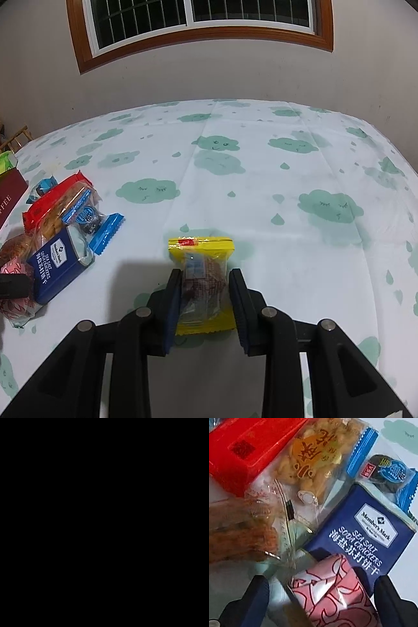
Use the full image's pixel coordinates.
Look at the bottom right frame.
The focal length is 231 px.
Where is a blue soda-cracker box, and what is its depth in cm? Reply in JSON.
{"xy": [365, 532], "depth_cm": 14.2}
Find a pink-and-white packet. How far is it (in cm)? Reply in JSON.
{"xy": [339, 603], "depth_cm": 10.4}
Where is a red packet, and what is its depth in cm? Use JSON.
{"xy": [256, 435], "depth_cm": 15.3}
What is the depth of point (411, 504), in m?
0.173
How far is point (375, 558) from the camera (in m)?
0.140
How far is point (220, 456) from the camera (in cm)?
14.5
